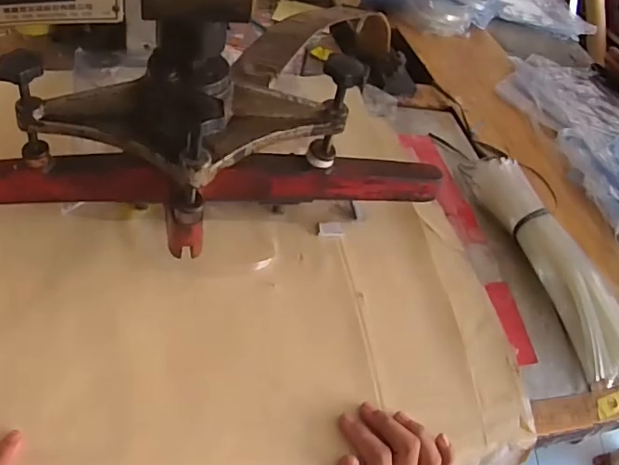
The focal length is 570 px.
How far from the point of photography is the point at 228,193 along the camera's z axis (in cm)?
48.1

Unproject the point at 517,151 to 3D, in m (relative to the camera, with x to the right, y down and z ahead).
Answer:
(0.285, -0.106, 0.722)

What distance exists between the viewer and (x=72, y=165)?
42.4cm

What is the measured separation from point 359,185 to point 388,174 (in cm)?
3.4

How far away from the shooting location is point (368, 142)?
63.8cm

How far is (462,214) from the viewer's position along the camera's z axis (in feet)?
1.968

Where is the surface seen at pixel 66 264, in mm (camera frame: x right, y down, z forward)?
(-201, 26, 442)

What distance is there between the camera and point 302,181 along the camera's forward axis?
1.623 ft

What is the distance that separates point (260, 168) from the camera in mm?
477

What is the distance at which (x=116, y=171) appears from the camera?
434 mm

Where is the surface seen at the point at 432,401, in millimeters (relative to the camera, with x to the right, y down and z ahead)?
(106, 129, 441)

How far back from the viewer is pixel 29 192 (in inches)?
16.44

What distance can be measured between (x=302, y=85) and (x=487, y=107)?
0.948 feet

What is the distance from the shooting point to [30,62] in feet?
1.151
